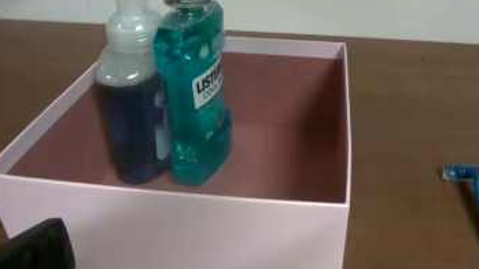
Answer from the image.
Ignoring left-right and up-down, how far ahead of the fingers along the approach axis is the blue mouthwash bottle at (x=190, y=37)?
Approximately 213 millimetres.

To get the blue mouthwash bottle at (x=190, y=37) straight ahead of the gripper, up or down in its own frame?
Down.

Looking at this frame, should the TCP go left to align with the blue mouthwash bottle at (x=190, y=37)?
Yes

